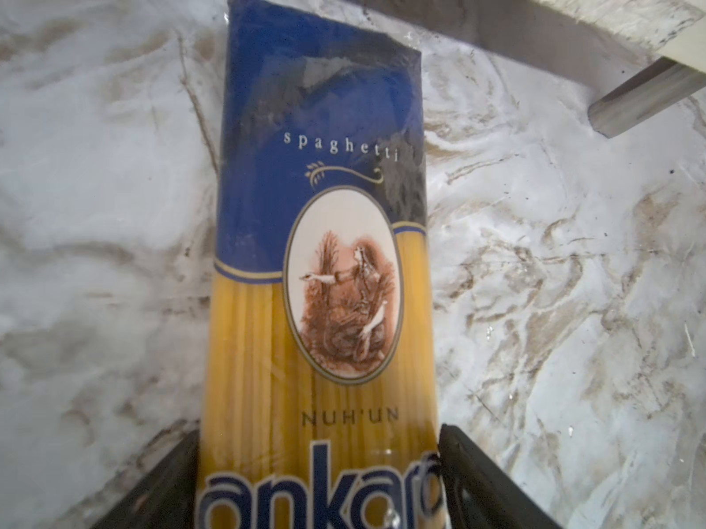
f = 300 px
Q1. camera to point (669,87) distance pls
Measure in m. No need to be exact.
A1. I'd say 0.18m.

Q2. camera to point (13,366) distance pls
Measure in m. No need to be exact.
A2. I'd say 0.08m.

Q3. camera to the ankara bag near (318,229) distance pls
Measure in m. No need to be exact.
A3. I'd say 0.09m.

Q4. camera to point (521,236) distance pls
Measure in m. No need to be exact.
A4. I'd say 0.16m.

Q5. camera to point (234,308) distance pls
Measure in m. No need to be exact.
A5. I'd say 0.08m.

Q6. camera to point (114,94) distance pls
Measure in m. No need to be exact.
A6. I'd say 0.10m.

